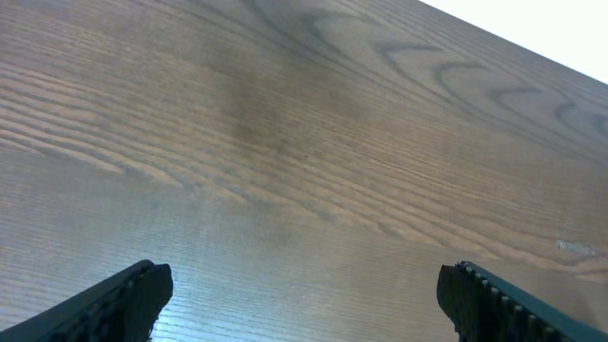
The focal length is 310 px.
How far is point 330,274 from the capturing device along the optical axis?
0.371m

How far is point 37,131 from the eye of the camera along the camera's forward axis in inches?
12.13

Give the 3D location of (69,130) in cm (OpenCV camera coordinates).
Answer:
(-24.5, -4.2, 31.6)

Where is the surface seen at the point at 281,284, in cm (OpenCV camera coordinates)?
(-2.8, 13.0, 35.4)

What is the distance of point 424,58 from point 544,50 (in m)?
0.235

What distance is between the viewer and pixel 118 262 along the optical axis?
0.313 m

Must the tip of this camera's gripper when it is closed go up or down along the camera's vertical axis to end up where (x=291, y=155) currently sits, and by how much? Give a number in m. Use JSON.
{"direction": "up", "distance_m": 0.053}

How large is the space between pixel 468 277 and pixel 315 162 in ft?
1.006

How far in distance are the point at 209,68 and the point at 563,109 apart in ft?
1.870

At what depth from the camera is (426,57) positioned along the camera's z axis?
451mm

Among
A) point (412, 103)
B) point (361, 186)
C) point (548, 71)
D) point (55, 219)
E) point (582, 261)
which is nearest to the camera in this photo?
point (55, 219)

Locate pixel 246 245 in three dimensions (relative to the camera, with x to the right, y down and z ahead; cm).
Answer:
(-6.8, 8.4, 34.9)

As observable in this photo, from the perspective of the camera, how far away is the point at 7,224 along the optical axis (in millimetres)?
292

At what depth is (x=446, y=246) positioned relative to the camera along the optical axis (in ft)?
1.377

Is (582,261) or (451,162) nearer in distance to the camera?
(451,162)

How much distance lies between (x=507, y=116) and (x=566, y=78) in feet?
0.524

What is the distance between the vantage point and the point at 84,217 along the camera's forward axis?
31.0 cm

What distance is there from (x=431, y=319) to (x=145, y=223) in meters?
0.369

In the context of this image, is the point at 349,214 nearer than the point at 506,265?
Yes

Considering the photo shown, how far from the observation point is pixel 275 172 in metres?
0.368

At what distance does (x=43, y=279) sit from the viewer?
0.966ft

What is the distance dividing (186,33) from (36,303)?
31.8 cm

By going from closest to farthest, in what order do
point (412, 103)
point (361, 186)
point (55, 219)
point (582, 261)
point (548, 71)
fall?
point (55, 219)
point (361, 186)
point (412, 103)
point (582, 261)
point (548, 71)

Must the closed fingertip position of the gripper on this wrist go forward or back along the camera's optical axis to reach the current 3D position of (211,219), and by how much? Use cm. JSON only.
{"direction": "forward", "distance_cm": 24.7}

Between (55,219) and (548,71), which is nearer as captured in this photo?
(55,219)

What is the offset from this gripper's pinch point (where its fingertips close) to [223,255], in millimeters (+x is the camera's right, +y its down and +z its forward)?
(-91, 59, 246)

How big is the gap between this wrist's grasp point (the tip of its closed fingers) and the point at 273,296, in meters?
0.280
